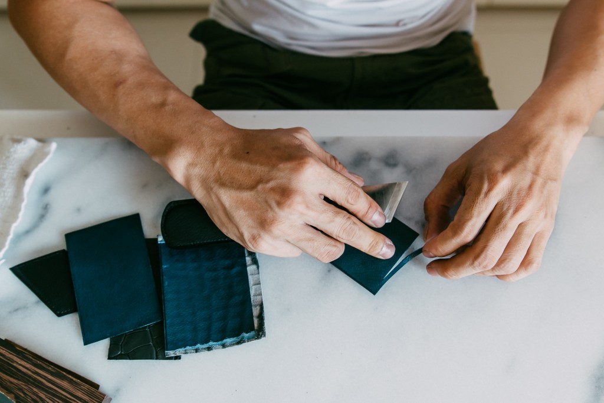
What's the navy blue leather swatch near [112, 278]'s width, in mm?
Close to 58 mm.
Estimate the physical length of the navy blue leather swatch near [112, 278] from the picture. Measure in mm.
I'd say 83 mm.
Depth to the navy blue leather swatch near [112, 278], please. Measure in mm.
It's about 432 mm away.
